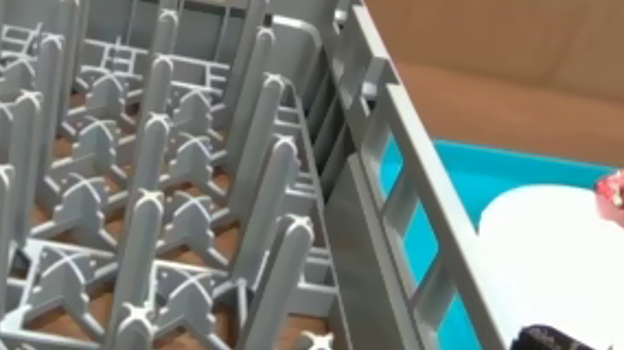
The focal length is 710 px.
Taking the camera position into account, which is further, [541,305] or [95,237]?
[541,305]

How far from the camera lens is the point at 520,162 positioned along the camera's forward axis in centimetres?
49.5

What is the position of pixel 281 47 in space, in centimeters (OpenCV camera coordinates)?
(-2.1, -8.4, 46.7)

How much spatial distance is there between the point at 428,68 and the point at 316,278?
319 mm

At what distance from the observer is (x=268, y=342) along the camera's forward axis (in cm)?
27.0

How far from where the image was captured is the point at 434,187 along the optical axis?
27.1 centimetres

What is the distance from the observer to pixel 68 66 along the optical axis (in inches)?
15.64

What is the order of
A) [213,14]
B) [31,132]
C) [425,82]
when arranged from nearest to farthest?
[31,132] < [213,14] < [425,82]

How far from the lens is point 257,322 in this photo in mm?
265

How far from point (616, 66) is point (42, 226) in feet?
1.703

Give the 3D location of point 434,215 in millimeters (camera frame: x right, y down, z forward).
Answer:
(41, 14, 267)

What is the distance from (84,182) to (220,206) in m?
0.084

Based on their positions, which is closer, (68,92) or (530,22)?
(68,92)

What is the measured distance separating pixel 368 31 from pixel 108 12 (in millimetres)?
179

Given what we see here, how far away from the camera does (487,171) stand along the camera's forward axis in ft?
1.600

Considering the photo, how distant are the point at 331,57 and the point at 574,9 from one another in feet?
0.921

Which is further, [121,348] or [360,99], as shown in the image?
[360,99]

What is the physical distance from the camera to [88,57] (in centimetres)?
44.6

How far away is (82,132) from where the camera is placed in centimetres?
34.9

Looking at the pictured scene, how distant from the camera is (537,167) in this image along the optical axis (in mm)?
498

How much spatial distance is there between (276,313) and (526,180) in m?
0.282

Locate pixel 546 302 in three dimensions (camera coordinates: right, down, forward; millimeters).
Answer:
(112, 62, 387)

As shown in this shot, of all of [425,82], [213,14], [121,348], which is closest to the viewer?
[121,348]
